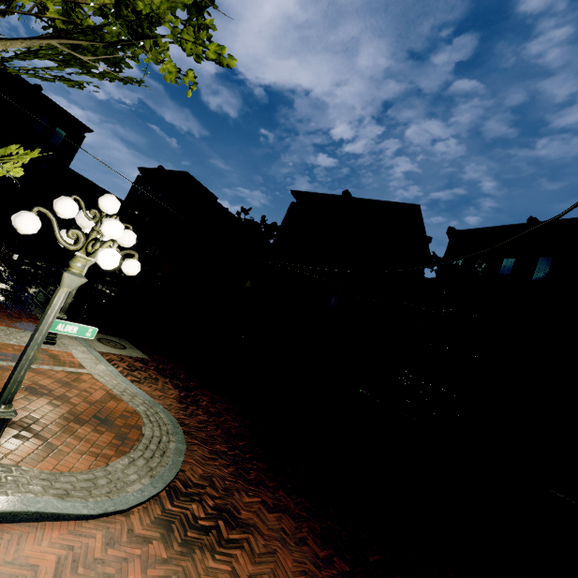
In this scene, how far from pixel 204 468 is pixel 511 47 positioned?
106929mm

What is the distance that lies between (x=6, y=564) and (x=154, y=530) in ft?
5.21

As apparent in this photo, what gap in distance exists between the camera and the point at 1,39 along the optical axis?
3382 mm

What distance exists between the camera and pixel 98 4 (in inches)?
140

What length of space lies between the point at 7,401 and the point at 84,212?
94.4 inches

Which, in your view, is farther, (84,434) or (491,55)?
(491,55)

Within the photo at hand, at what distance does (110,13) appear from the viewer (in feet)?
11.3

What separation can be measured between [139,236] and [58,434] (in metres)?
36.4

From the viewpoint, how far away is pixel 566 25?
219 ft

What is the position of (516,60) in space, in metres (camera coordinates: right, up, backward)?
(54.80, 55.04, -73.41)

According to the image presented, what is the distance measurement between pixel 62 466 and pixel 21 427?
0.99 meters

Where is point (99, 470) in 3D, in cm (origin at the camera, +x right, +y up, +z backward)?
(-293, -281, -457)

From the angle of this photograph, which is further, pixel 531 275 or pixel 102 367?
pixel 531 275

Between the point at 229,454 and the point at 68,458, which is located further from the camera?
the point at 229,454

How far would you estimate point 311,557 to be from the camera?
486cm

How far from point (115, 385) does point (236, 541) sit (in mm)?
4918

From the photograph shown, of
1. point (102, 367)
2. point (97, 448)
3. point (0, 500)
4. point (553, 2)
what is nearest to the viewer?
point (0, 500)

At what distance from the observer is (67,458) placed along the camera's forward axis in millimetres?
4545

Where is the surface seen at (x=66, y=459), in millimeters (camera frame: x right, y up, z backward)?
(-3397, -2608, -4518)

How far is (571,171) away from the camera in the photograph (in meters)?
68.7

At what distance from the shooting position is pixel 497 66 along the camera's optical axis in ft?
249

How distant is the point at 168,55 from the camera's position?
4111 millimetres

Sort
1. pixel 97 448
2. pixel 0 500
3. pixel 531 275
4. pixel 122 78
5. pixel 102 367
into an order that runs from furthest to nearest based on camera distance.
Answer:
pixel 531 275 > pixel 102 367 > pixel 97 448 > pixel 122 78 > pixel 0 500
